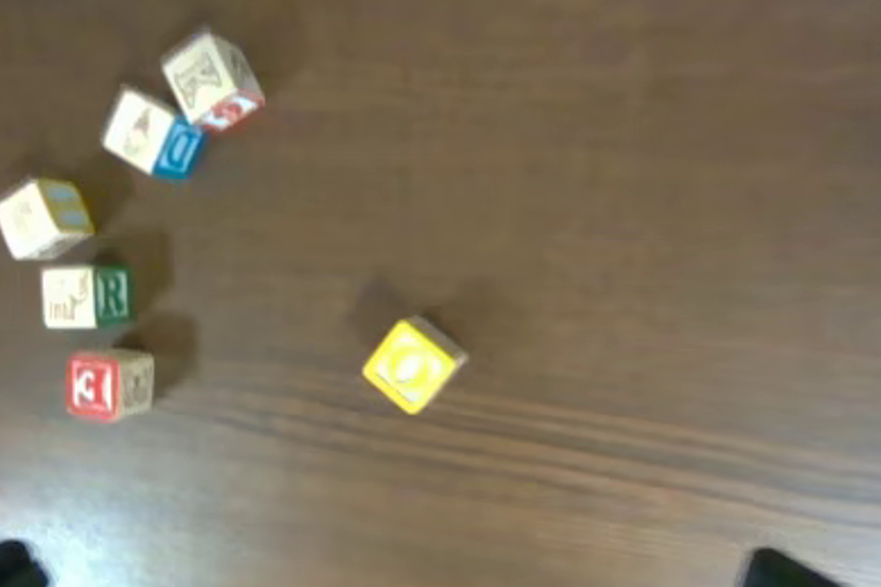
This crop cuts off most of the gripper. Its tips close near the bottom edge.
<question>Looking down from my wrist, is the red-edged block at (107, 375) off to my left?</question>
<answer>yes</answer>
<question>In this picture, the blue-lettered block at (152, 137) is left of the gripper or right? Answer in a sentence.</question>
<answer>The blue-lettered block at (152, 137) lies to the gripper's left.</answer>
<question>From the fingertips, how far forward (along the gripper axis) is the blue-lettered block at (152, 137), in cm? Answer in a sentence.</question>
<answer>Counting only the direction the gripper points, the blue-lettered block at (152, 137) is ahead of the jaw tips by 27.3 cm.</answer>
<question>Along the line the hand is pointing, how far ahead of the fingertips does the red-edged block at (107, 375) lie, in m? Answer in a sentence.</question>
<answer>To be level with the red-edged block at (107, 375), the gripper must still advance 0.241 m.</answer>
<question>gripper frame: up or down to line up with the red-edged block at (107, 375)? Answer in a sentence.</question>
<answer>In the gripper's own frame, pointing straight at the red-edged block at (107, 375) requires the gripper to move down.</answer>
